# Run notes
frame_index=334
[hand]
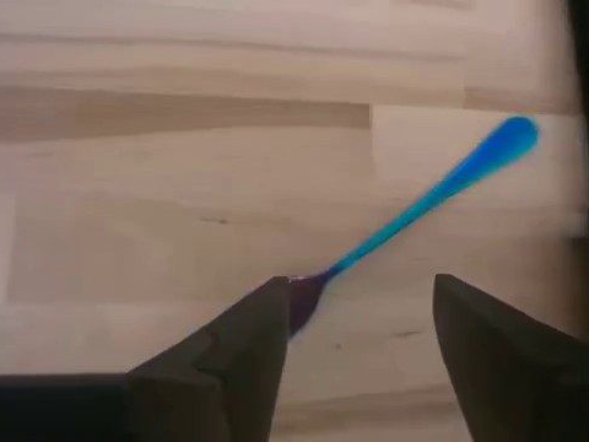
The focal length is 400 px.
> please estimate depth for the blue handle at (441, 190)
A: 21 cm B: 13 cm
A: 21 cm
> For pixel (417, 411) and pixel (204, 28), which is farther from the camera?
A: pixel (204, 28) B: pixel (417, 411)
A: pixel (204, 28)
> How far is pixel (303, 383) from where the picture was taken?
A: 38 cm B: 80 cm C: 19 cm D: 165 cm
C: 19 cm
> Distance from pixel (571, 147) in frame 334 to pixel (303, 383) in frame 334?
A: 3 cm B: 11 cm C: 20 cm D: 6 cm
C: 20 cm
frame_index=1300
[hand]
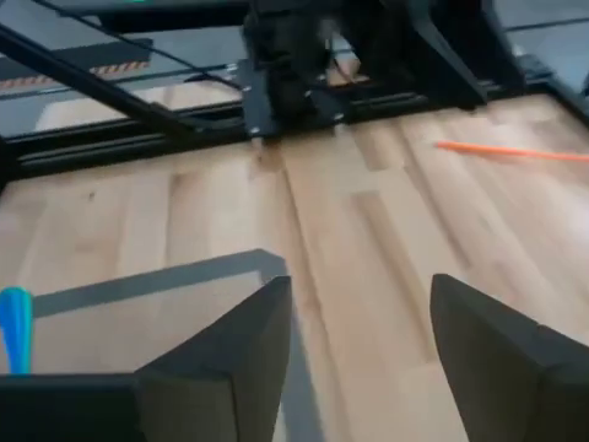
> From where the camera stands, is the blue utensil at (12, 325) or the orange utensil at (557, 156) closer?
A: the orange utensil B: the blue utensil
B: the blue utensil
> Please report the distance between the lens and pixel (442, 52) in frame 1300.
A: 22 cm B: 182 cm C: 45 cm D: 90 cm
A: 22 cm
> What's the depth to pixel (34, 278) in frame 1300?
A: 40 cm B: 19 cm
A: 40 cm
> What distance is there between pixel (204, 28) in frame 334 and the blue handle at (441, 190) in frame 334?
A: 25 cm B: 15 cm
B: 15 cm
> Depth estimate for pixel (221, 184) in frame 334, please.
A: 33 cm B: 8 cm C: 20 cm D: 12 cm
C: 20 cm
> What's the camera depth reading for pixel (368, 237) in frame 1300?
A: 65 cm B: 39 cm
B: 39 cm
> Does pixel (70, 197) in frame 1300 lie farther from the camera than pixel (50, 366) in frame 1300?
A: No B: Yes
B: Yes
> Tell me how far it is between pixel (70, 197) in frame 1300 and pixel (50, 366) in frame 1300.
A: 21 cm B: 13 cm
A: 21 cm
